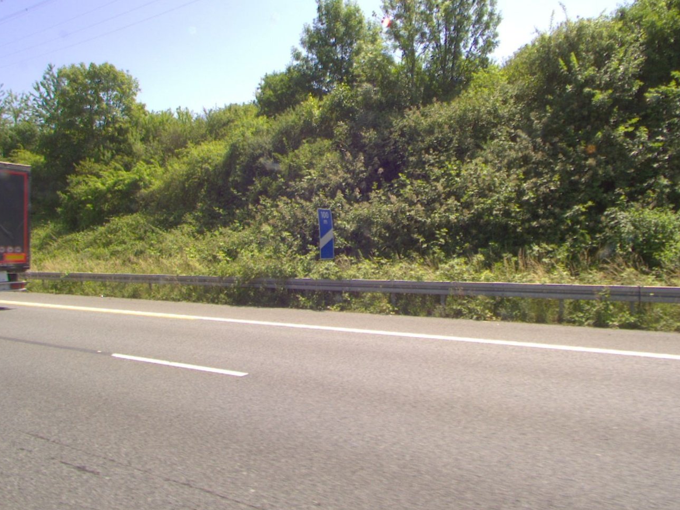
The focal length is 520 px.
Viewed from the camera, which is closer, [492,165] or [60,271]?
[492,165]

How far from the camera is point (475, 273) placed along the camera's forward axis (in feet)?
42.9

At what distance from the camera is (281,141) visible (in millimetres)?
23546

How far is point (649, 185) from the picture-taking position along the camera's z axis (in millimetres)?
14055

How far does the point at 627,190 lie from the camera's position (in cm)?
1462

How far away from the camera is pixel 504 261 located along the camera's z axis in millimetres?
14241

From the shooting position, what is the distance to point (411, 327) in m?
10.6

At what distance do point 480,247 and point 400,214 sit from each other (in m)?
2.69

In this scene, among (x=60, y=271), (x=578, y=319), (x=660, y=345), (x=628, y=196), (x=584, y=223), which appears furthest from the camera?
(x=60, y=271)

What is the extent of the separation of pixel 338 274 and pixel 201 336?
546cm

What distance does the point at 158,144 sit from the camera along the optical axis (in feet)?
108

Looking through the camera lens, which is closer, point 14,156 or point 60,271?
point 60,271

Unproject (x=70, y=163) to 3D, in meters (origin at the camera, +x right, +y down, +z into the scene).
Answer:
(-17.62, -5.72, 33.10)

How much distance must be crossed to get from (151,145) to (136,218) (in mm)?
11289

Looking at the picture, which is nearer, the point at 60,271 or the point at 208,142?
the point at 60,271

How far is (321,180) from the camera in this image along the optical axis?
20002 mm

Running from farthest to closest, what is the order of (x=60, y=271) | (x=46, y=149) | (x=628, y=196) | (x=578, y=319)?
1. (x=46, y=149)
2. (x=60, y=271)
3. (x=628, y=196)
4. (x=578, y=319)

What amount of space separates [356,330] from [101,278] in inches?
515

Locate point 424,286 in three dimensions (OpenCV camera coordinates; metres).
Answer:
(2.09, 0.75, 12.93)

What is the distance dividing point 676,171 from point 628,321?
6.03 metres

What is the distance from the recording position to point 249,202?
2227cm

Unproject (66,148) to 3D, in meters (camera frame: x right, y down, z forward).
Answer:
(-17.63, -6.56, 32.62)

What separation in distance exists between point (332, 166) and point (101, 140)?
68.3 feet
